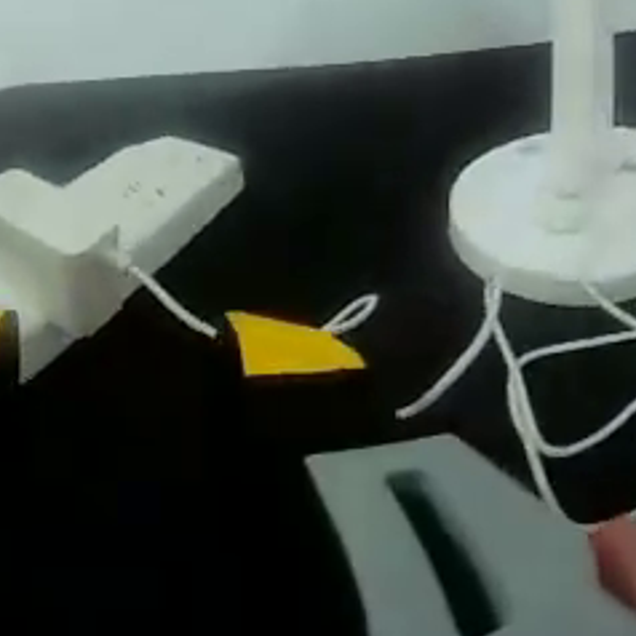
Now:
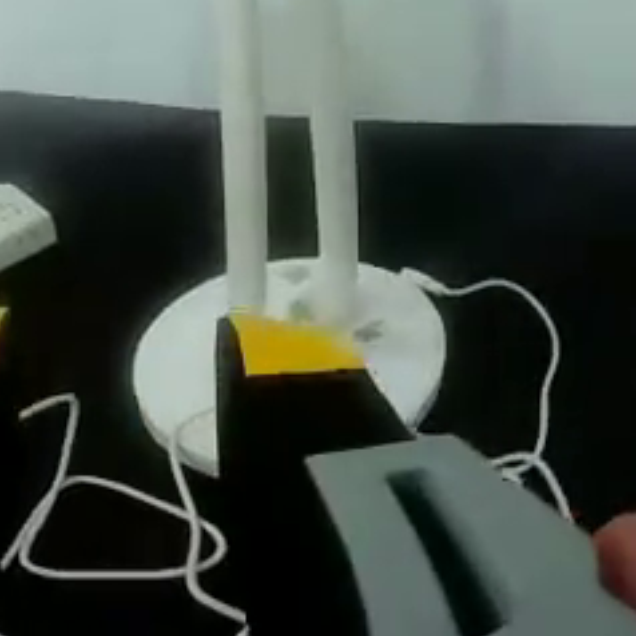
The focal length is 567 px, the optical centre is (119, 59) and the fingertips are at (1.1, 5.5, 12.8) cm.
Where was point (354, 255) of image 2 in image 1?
[618, 140]
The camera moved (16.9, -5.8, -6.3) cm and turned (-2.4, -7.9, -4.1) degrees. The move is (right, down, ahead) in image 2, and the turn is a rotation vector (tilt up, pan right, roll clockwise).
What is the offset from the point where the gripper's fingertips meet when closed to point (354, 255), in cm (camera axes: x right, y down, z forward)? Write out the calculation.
Same point in image 1: (618, 140)
Lens distortion: too large to triangulate
Depth by eye ≈ 23.0 cm
Right of the camera ≈ 10.6 cm
Down from the camera ≈ 8.9 cm
From the fingertips = (right, down, depth) − fingertips = (10.6, 8.9, 23.0) − (1.1, 5.5, 12.8) = (9.5, 3.4, 10.2) cm
Between the fingers? no
